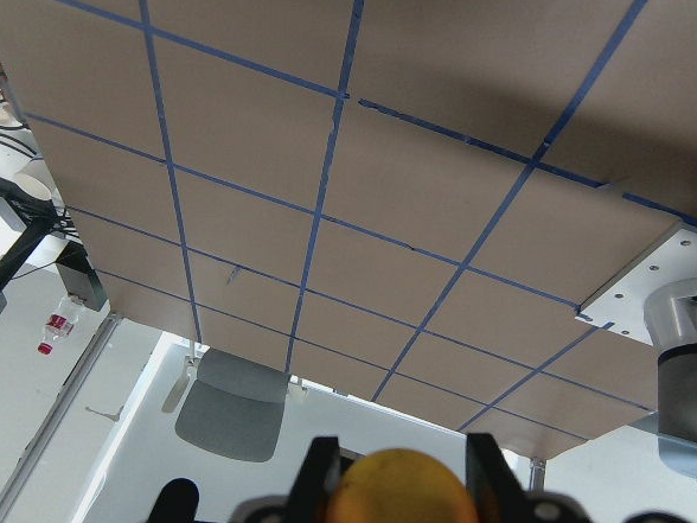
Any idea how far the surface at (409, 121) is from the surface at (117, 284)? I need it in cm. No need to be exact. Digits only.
91
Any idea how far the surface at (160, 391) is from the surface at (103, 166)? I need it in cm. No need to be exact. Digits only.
172
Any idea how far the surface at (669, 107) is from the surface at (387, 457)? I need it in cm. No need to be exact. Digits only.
54
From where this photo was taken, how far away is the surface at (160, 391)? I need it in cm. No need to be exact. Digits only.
241
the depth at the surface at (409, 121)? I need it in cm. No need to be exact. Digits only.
65
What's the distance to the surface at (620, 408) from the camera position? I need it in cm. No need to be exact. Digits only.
108
